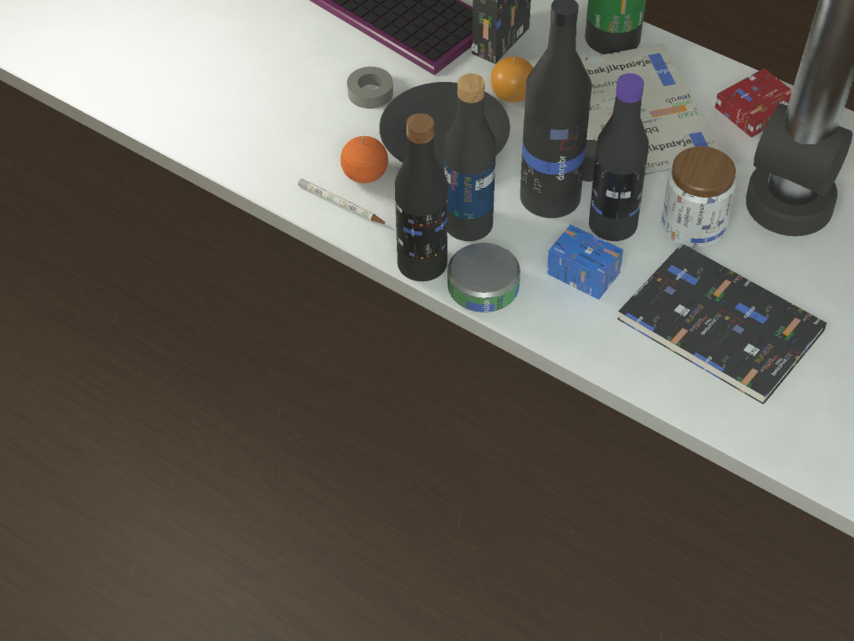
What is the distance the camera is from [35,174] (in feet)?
9.34

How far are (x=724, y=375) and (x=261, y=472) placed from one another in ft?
2.96

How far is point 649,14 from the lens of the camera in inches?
122.33

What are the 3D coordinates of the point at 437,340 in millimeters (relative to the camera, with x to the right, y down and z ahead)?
(17, 33, 2598)

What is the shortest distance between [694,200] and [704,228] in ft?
0.15

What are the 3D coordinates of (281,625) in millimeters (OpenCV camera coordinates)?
(-209, 438, 2273)

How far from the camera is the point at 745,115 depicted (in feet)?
6.61

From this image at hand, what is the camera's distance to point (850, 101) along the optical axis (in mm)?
2948

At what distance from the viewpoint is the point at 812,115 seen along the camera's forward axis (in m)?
1.81

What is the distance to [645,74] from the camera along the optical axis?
2089 millimetres

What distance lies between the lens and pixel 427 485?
2.42 m

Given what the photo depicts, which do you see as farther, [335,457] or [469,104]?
[335,457]

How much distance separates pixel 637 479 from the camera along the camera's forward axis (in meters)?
2.42

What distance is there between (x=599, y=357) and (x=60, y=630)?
37.40 inches

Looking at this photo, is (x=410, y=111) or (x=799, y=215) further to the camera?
(x=410, y=111)

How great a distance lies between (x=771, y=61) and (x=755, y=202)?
1.19 metres

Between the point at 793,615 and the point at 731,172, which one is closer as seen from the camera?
the point at 731,172

